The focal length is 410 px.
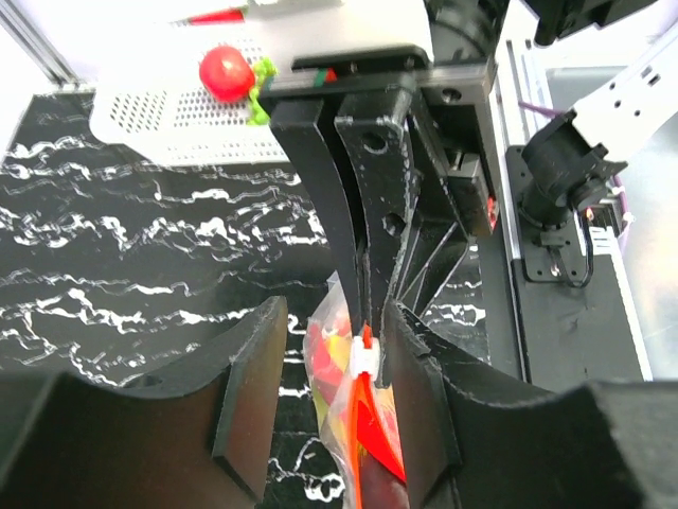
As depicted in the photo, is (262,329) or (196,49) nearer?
(262,329)

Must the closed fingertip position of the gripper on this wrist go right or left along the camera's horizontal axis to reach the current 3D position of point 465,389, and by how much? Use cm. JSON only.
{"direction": "right", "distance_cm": 2.5}

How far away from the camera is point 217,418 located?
0.261ft

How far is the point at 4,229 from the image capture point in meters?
0.582

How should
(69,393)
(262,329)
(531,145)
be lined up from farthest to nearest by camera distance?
(531,145)
(262,329)
(69,393)

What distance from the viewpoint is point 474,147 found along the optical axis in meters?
0.154

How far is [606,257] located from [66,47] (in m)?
0.884

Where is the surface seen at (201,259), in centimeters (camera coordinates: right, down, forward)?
(-18.2, 0.1, 54.1)

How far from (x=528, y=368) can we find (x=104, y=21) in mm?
787

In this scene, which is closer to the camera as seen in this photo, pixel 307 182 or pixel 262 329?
pixel 262 329

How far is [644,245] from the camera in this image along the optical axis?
511 mm

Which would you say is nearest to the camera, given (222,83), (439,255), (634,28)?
(439,255)

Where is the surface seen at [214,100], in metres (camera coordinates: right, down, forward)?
(-0.198, -0.248, 0.646)

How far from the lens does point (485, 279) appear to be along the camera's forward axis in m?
0.508

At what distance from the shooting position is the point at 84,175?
0.611 meters

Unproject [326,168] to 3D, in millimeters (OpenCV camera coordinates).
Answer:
(-5, -32, 145)

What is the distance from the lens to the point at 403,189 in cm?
13.6

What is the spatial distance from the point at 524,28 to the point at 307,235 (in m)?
0.479

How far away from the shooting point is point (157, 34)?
62.6 cm

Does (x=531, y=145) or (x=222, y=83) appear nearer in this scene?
(x=531, y=145)

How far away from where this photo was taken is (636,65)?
357 millimetres

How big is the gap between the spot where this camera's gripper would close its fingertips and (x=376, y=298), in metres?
0.024

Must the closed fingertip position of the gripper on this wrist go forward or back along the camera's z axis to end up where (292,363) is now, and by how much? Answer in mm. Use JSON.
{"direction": "forward", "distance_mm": 329}

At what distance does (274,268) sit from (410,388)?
436mm

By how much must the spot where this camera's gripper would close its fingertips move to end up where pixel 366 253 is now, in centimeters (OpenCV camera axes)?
(1.2, -2.1, 1.7)

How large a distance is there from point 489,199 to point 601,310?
0.389 metres

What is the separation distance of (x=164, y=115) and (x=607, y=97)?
0.582 metres
